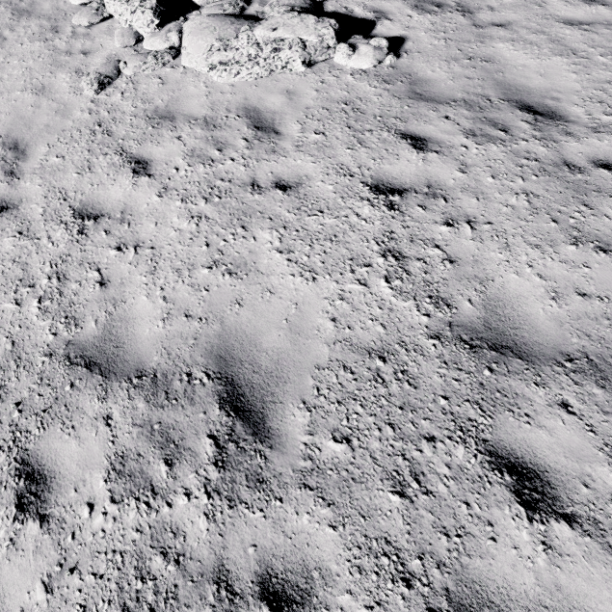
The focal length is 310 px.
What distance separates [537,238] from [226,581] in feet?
14.4

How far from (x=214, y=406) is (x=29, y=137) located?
5.83m

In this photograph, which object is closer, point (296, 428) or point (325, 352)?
point (296, 428)

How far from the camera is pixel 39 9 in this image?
23.9ft

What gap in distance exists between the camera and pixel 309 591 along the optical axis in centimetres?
218

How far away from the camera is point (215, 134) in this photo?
484cm

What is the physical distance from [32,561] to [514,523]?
3.72 metres

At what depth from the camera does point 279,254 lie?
3701mm

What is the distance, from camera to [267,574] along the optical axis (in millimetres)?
2249

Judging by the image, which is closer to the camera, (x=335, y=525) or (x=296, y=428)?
(x=335, y=525)

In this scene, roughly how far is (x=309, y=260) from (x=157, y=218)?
2216 millimetres

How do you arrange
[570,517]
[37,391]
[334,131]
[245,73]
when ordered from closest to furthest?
[570,517]
[37,391]
[334,131]
[245,73]

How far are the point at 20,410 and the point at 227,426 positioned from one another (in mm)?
2180

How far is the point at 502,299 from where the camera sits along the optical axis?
318cm

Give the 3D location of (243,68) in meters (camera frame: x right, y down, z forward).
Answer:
(-1.10, -4.16, 5.41)

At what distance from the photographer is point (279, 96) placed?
513 centimetres

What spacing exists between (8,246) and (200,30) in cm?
510

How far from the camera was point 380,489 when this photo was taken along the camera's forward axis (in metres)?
2.44

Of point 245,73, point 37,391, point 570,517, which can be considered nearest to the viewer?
point 570,517

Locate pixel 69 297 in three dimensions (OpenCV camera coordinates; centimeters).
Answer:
(-285, -10, 373)

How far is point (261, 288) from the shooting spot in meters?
3.52

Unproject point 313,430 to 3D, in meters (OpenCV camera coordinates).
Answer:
(0.07, 1.10, 2.72)

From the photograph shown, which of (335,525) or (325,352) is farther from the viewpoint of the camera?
(325,352)
